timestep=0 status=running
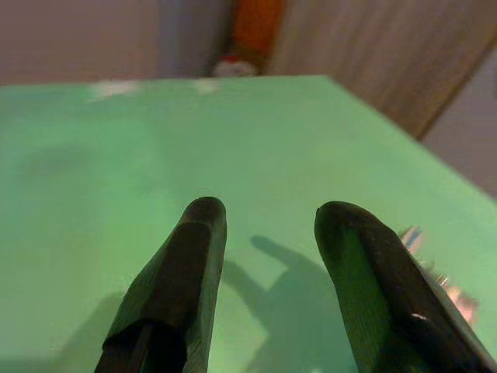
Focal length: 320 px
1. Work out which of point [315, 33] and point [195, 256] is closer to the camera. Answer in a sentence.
Looking at point [315, 33] and point [195, 256], what sits nearer the lens is point [195, 256].
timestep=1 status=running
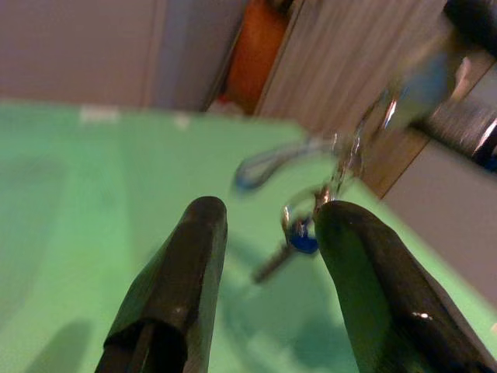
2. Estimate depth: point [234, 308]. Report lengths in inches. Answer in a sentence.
Point [234, 308] sits 9.5 inches from the camera.
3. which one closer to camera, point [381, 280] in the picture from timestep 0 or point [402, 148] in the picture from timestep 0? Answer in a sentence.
Out of point [381, 280] in the picture from timestep 0 and point [402, 148] in the picture from timestep 0, closest to the camera is point [381, 280] in the picture from timestep 0.
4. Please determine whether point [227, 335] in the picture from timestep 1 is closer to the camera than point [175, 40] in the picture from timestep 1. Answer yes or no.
yes
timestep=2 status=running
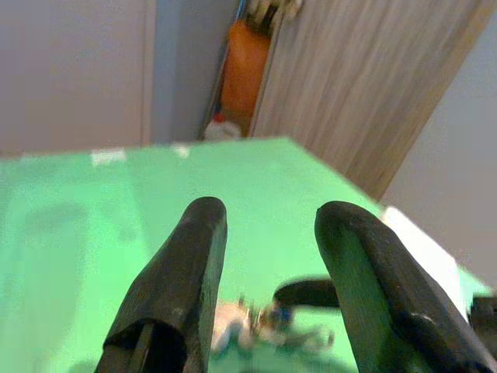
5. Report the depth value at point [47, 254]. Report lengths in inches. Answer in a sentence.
The camera is separated from point [47, 254] by 10.7 inches.
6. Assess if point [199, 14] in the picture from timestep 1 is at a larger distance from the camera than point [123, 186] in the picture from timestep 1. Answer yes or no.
yes
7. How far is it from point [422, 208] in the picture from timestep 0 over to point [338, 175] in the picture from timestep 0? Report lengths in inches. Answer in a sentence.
As the crow flies, point [422, 208] in the picture from timestep 0 to point [338, 175] in the picture from timestep 0 is 3.7 inches.
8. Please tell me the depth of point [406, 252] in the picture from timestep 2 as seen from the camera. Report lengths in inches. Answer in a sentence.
The depth of point [406, 252] in the picture from timestep 2 is 2.7 inches.
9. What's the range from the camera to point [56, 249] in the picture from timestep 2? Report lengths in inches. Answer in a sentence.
Along the camera's viewing axis, point [56, 249] in the picture from timestep 2 is 10.9 inches out.
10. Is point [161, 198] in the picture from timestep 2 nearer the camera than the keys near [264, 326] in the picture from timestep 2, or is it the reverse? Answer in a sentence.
Between the keys near [264, 326] in the picture from timestep 2 and point [161, 198] in the picture from timestep 2, the nearer to the camera turns out to be the keys near [264, 326] in the picture from timestep 2.
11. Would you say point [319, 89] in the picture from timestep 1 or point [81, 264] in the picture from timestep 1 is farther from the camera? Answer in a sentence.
Of point [319, 89] in the picture from timestep 1 and point [81, 264] in the picture from timestep 1, the one farther from the camera is point [319, 89] in the picture from timestep 1.
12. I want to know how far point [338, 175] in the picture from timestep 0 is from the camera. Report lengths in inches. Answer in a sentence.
In camera coordinates, point [338, 175] in the picture from timestep 0 has a depth of 12.8 inches.
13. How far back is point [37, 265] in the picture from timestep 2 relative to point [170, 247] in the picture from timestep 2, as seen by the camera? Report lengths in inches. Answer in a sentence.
Point [37, 265] in the picture from timestep 2 is farther from the camera than point [170, 247] in the picture from timestep 2 by 7.5 inches.
